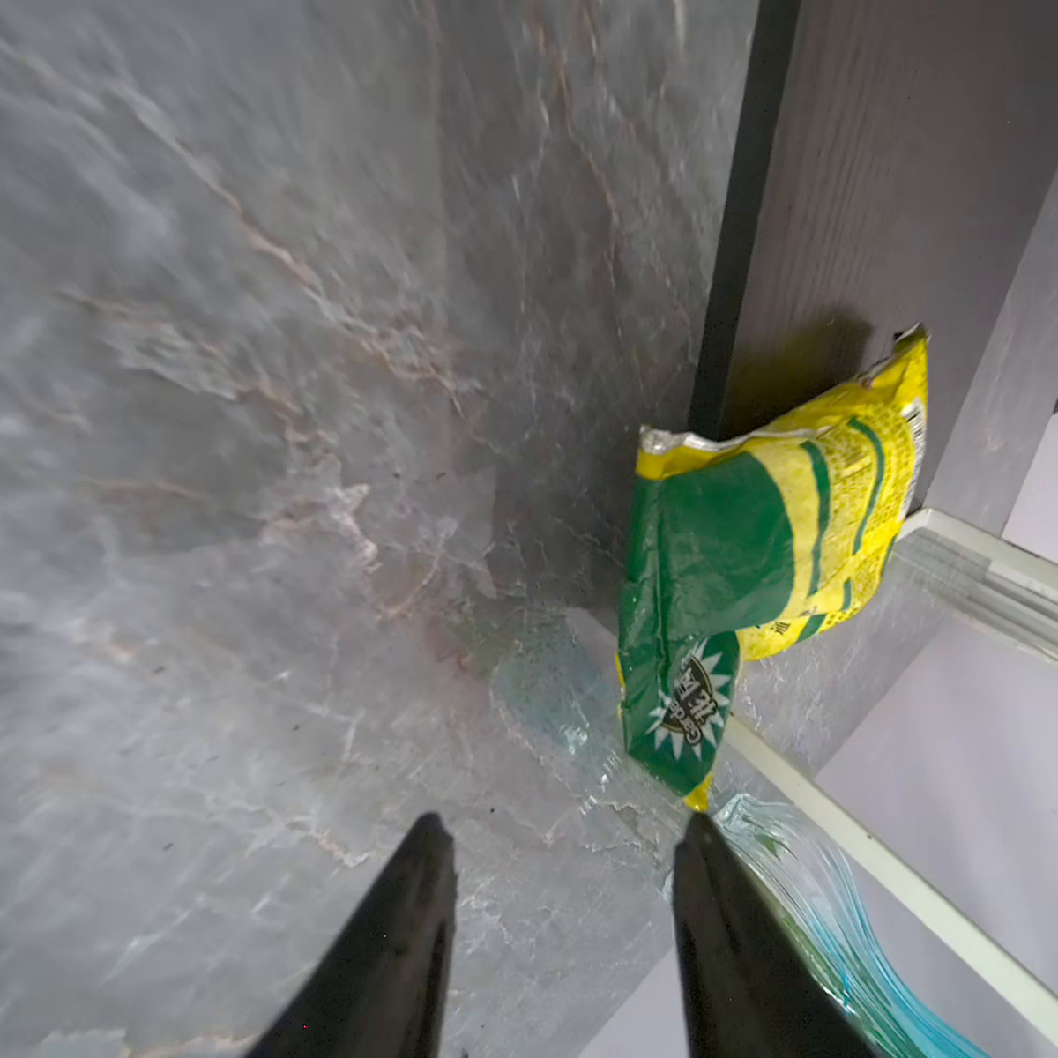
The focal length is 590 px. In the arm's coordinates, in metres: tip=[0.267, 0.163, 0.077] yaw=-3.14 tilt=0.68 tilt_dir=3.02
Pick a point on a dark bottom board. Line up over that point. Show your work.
Dark bottom board: at (854, 231)
Where the gripper would land: (386, 620)
Gap right in the image ≈ 0.154 m
Gap up in the image ≈ 0.069 m
Image right, in the arm's axes = (cos(yaw), sin(yaw)) = (cos(-3.14), sin(-3.14)) = (-1.000, -0.002)
Image up, in the arm's axes = (-sin(yaw), cos(yaw)) = (0.002, -1.000)
Move = gap right · image right + gap up · image up = 0.154 · (-1.000, -0.002) + 0.069 · (0.002, -1.000) = (-0.154, -0.069) m
Target = tip + move = (0.267, 0.163) + (-0.154, -0.069) = (0.113, 0.094) m
Distance to move = √((-0.154)² + (-0.069)²) = 0.169 m
Lined up to begin with (within 0.02 m)? 0.169 ≥ 0.02, so no
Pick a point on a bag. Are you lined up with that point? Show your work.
Bag: at (763, 568)
Where the gripper would land: (386, 620)
Gap right in the image ≈ 0.080 m
Gap up in the image ≈ 0.006 m
Image right, in the arm's axes = (cos(yaw), sin(yaw)) = (cos(-3.14), sin(-3.14)) = (-1.000, -0.002)
Image up, in the arm's axes = (-sin(yaw), cos(yaw)) = (0.002, -1.000)
Move = gap right · image right + gap up · image up = 0.080 · (-1.000, -0.002) + 0.006 · (0.002, -1.000) = (-0.080, -0.006) m
Target = tip + move = (0.267, 0.163) + (-0.080, -0.006) = (0.187, 0.157) m
Distance to move = √((-0.080)² + (-0.006)²) = 0.080 m
Lined up (within 0.02 m)? 0.080 ≥ 0.02, so no
